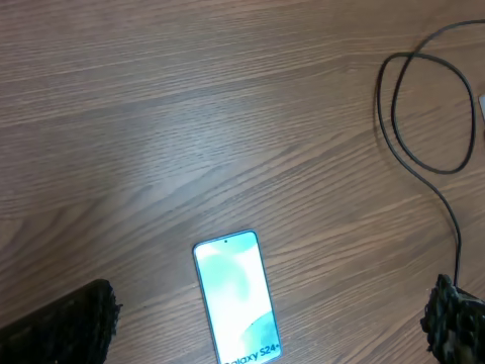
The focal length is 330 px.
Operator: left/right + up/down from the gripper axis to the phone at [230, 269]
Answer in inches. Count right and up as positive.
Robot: (-2.1, -7.2)
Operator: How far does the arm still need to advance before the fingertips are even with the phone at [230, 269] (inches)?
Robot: 8.8
